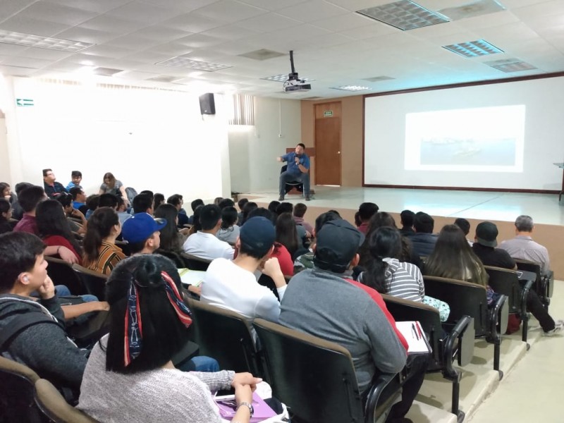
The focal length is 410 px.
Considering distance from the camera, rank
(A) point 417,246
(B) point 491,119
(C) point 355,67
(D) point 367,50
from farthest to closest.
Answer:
(B) point 491,119, (C) point 355,67, (D) point 367,50, (A) point 417,246

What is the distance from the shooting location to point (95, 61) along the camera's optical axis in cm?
645

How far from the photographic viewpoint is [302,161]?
8.45 meters

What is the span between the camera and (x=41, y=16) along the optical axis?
14.2 ft

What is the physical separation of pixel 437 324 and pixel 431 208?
215 inches

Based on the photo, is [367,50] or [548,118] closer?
[367,50]

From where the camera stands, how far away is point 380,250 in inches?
82.0

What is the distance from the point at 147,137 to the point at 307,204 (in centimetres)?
420

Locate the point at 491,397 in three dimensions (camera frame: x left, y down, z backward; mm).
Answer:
(-1197, 1064, -2357)

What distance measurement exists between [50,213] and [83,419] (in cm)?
207

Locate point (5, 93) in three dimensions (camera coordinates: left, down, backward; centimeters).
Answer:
(487, -208, -728)

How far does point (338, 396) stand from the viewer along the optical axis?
57.1 inches

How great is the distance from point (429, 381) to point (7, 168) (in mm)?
7861

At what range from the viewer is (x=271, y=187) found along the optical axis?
12.0m

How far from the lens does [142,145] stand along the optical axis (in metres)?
9.30

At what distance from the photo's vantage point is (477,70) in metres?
7.98

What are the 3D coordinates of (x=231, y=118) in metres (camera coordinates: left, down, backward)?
(1.33, -2.46, -10.89)

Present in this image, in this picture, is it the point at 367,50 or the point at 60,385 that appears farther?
the point at 367,50

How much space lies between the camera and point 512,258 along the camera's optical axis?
128 inches

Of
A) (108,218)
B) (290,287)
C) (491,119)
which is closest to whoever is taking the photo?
(290,287)

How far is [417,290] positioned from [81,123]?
317 inches

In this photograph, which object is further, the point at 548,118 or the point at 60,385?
the point at 548,118

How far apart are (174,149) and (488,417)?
903 cm
